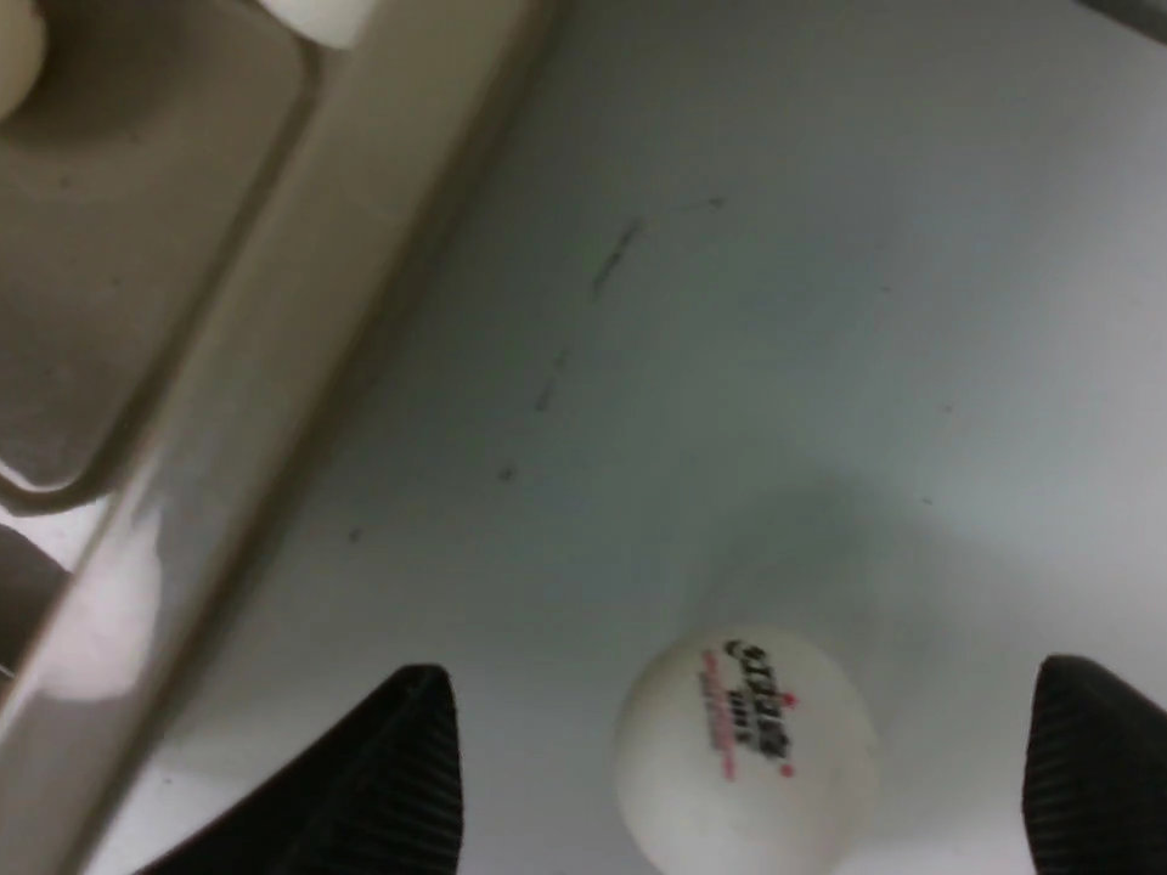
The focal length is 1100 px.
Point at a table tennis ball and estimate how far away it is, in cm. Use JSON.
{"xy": [747, 745], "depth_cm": 14.8}
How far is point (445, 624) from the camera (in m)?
0.193
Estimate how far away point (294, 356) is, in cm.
10.1
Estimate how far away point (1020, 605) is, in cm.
18.4
